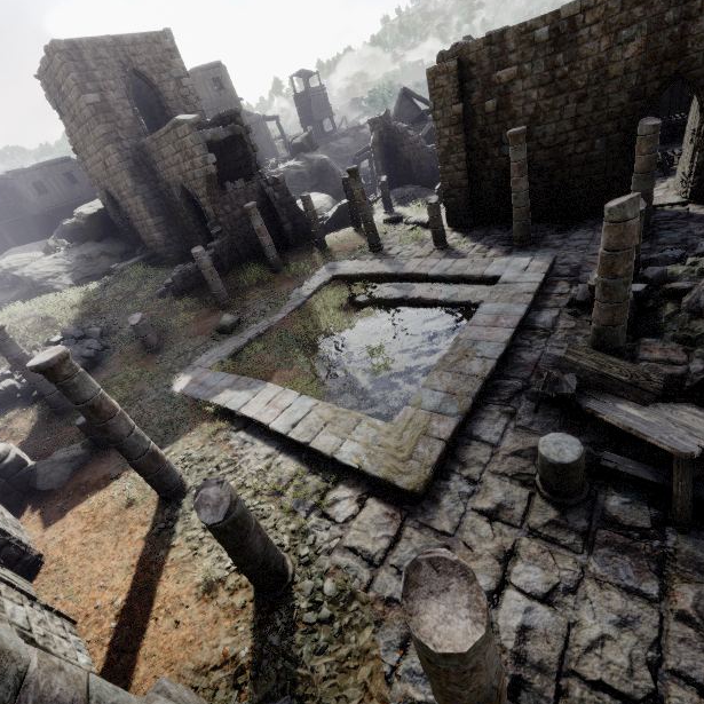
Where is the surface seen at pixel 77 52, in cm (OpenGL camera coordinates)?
(-1271, 1386, -1687)

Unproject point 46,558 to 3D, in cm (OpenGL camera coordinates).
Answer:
(-609, -411, -720)

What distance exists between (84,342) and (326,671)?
50.0 ft

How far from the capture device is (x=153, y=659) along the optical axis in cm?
525

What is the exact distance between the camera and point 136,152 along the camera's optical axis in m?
19.2

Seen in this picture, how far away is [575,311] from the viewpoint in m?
9.37

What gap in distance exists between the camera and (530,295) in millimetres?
10260

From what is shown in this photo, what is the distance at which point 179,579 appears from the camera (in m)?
6.18

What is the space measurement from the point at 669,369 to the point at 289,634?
26.8 ft

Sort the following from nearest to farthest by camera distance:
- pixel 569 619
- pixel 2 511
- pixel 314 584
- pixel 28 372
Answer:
1. pixel 569 619
2. pixel 314 584
3. pixel 2 511
4. pixel 28 372

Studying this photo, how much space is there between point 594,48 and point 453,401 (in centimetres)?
1318

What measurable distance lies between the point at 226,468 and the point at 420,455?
14.7 feet

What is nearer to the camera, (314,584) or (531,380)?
(314,584)

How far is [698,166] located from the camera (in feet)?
40.3

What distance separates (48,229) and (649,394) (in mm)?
39178

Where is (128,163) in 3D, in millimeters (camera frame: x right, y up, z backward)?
(-11623, 9820, -18983)

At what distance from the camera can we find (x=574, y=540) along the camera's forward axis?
521 centimetres

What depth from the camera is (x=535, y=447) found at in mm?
6642

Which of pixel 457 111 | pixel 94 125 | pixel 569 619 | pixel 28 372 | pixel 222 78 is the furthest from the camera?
pixel 222 78

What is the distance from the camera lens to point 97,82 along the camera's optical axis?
17.6 metres

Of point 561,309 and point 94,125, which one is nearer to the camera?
point 561,309

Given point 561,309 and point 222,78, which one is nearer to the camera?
point 561,309

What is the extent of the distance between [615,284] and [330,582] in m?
7.09
